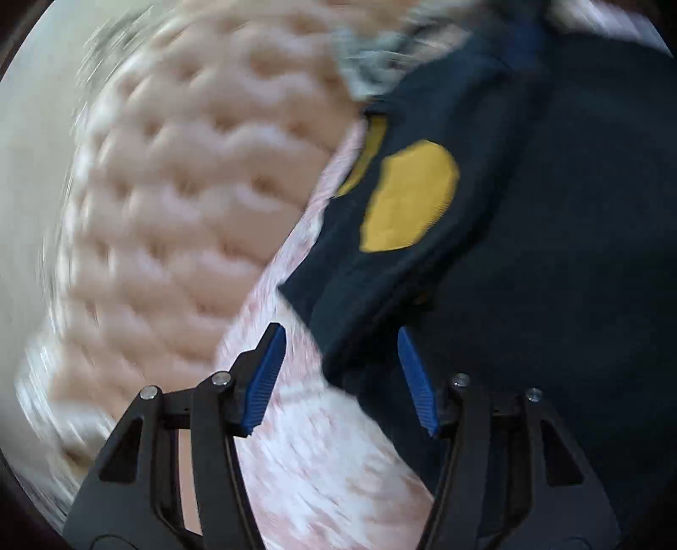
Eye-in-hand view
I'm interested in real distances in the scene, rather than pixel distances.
how far away is the point at (191, 212) from the point at (268, 439)
Roughly is fine.
Answer:
about 475 mm
At what distance from the camera does the point at (381, 476) appear? Roughly is fine.
Answer:
about 118 mm
From the camera, how far is the point at (191, 212)? Roughly is fine.
Answer:
about 489 mm
Measure the straight-line distance from the point at (238, 431) to the point at (381, 476). Roughly is fine.
Answer:
about 109 mm
Range to the point at (265, 475)? Roughly is fine.
Answer:
about 193 mm
